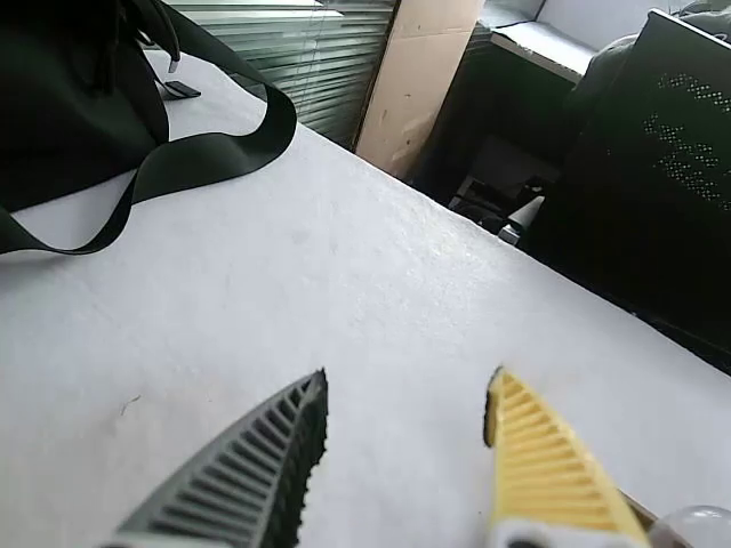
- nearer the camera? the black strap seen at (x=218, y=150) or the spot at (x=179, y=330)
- The spot at (x=179, y=330).
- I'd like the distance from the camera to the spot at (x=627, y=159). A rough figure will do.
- 45 cm.
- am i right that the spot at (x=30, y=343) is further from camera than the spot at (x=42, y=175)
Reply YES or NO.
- NO.
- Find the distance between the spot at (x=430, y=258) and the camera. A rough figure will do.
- 34 cm.
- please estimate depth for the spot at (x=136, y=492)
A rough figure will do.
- 19 cm.
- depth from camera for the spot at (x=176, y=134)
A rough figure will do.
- 35 cm.
